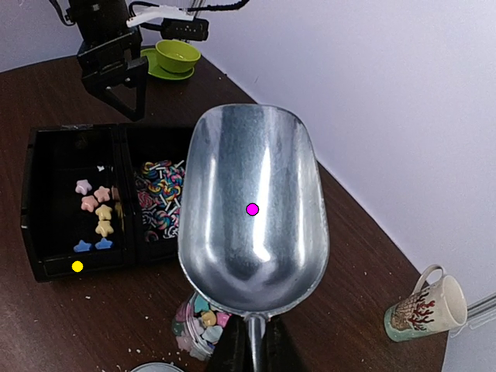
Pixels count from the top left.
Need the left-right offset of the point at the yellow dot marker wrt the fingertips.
18 cm to the left.

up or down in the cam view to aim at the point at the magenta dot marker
Up.

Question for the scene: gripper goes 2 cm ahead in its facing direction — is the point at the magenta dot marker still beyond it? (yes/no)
Yes.

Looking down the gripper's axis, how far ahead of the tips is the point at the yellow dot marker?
11 cm.

